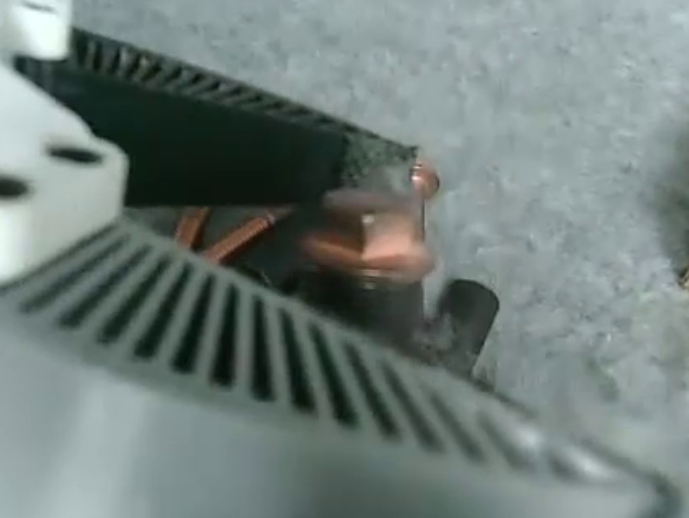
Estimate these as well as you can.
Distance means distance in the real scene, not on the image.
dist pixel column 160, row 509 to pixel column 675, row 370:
8.1 in
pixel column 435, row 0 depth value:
13.6 in
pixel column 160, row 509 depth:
2.4 in
